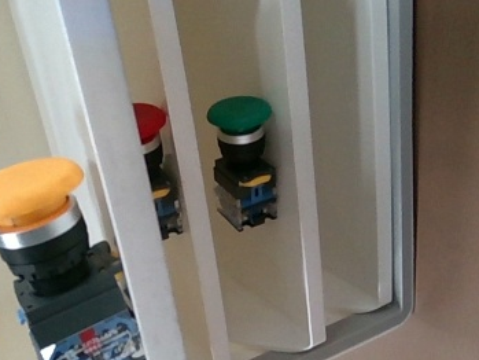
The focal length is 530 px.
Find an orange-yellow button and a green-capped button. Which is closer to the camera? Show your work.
Orange-yellow button: pixel (24, 194), depth ≈ 19.9 cm
Green-capped button: pixel (240, 114), depth ≈ 31.2 cm
Depths: 19.9 < 31.2
Closer: orange-yellow button
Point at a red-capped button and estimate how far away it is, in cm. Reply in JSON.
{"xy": [148, 116], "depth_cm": 28.6}
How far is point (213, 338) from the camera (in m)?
0.322
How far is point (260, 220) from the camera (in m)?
0.347
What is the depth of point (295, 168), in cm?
30.3
